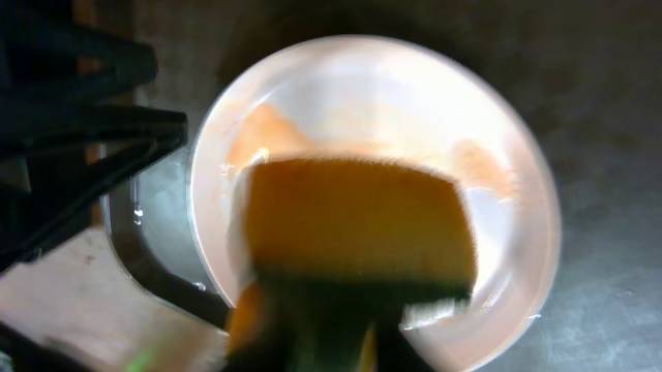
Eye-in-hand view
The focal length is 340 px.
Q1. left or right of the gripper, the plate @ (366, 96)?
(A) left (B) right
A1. (B)

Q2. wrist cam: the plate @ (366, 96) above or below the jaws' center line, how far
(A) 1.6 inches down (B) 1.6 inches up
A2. (B)

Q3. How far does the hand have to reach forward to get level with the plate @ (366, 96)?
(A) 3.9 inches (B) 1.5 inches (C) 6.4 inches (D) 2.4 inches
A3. (A)

